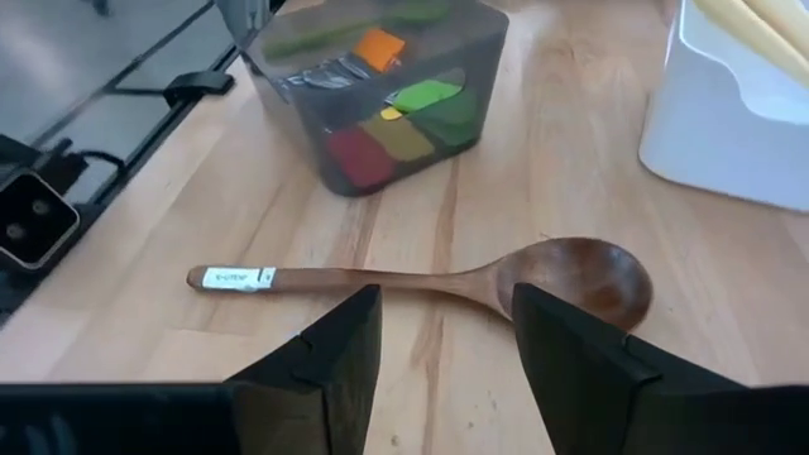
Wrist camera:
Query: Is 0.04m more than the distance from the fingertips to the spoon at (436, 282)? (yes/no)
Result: no
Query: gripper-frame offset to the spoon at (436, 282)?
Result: 0.004m to the right, 0.042m down, 0.089m forward
